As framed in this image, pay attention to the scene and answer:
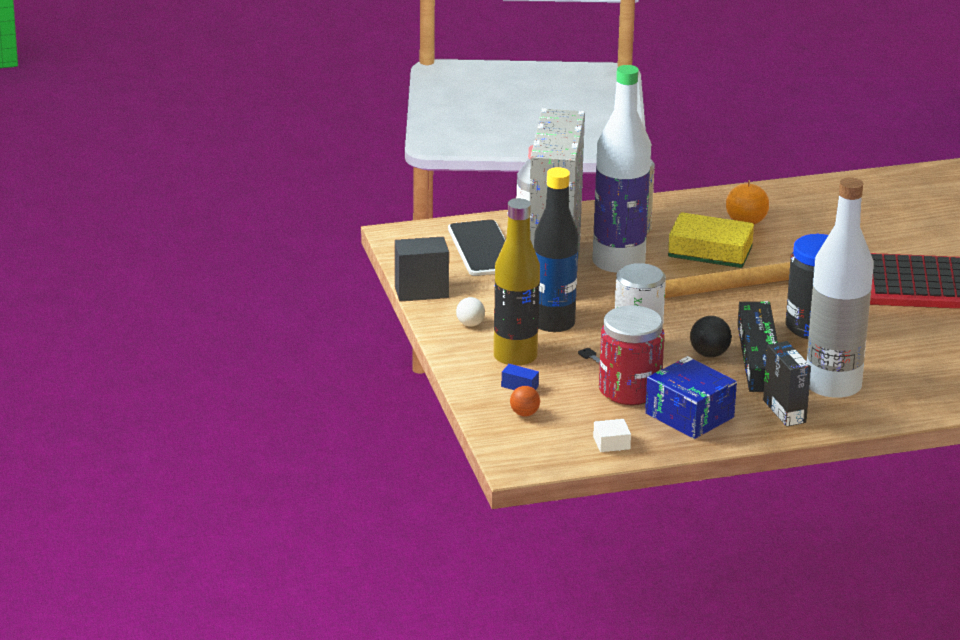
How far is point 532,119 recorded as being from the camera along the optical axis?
17.516ft

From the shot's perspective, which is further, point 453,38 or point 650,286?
point 453,38

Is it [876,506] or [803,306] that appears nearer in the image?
[803,306]

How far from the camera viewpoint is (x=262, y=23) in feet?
22.296

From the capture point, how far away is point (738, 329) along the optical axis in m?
3.975

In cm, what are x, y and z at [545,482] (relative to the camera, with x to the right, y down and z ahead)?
(8.3, 20.5, 364.2)

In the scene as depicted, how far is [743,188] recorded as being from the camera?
4219mm

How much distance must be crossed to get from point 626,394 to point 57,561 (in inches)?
57.42

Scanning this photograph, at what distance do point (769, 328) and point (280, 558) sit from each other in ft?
4.257

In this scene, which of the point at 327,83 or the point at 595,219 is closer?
the point at 595,219

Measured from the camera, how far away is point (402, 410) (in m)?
5.323

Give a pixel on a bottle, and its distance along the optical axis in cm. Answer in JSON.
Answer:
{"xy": [517, 291], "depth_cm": 383.0}

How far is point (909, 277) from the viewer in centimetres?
408.0

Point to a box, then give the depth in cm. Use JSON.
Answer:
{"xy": [421, 268], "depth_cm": 401.0}

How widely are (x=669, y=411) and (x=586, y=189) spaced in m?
2.377

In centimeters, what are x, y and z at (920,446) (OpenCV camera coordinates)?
(57.5, 16.5, 377.3)

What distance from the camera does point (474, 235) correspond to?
4.185 meters

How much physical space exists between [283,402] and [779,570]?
39.91 inches

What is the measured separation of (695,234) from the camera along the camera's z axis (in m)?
4.136
